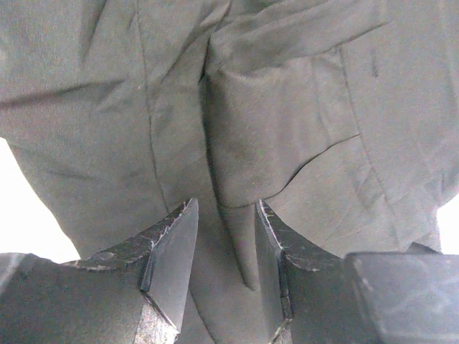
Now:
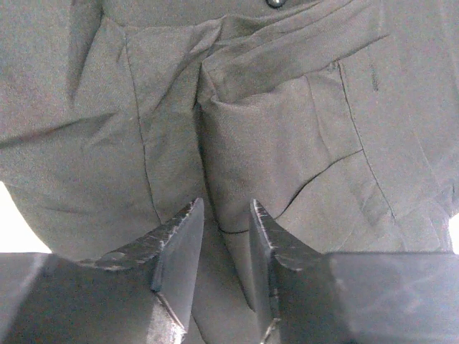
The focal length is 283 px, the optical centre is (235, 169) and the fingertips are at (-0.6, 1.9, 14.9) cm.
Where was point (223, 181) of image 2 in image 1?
[227, 154]
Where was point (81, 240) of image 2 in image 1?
[84, 206]
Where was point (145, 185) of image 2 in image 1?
[150, 155]
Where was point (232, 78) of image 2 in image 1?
[239, 54]
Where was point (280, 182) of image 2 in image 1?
[280, 159]
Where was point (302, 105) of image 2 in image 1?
[304, 86]
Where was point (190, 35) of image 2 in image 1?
[201, 6]
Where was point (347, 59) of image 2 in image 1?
[348, 44]
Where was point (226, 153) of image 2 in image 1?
[231, 124]
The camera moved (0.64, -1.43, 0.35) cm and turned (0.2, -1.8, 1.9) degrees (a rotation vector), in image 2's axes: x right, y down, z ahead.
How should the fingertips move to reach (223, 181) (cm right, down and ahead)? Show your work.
Same point in image 1: (227, 154)
Lens distortion: small
Without the rotation = (227, 154) rotated by (-0.2, 1.8, -1.9) degrees = (235, 155)
Parallax in y = 155 - 181 = -26 px
Pixels from centre = 155 - 169 = -14 px
Depth = (focal length × move down - pixels from centre × move ahead) / parallax = (283 × (-1.43) - (-14) × 0.35) / (-26) = (-404.69 - (-4.9)) / (-26) = -399.79 / (-26) = 15.4 cm
Right of the camera = (x - centre x) × depth / focal length = (223 - 235) × 15.4 / 283 = -0.7 cm
Down from the camera = (y - centre y) × depth / focal length = (181 - 169) × 15.4 / 283 = 0.7 cm
From the fingertips = (right, down, depth) - fingertips = (-0.7, 0.7, 15.4) - (-0.6, 1.9, 14.9) = (-0.1, -1.2, 0.5) cm
Between the fingers? maybe
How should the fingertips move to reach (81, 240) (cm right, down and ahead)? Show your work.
Same point in image 1: (84, 206)
Lens distortion: small
Without the rotation = (84, 206) rotated by (-0.2, 1.8, -1.9) degrees = (96, 211)
Parallax in y = 211 - 240 = -29 px
Pixels from centre = 211 - 169 = 42 px
Depth = (focal length × move down - pixels from centre × move ahead) / parallax = (283 × (-1.43) - 42 × 0.35) / (-29) = (-404.69 - 14.7) / (-29) = -419.39 / (-29) = 14.5 cm
Right of the camera = (x - centre x) × depth / focal length = (81 - 235) × 14.5 / 283 = -7.9 cm
Down from the camera = (y - centre y) × depth / focal length = (240 - 169) × 14.5 / 283 = 3.6 cm
From the fingertips = (right, down, depth) - fingertips = (-7.9, 3.6, 14.5) - (-0.6, 1.9, 14.9) = (-7.3, 1.7, -0.4) cm
Between the fingers? no
